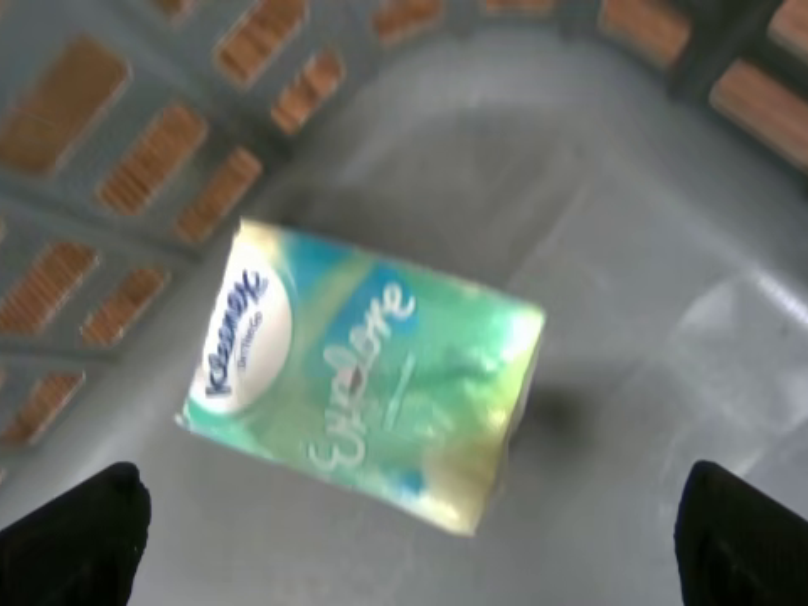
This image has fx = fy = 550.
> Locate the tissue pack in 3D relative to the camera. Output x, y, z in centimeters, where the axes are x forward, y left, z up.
(11.5, 0.4, -1.9)
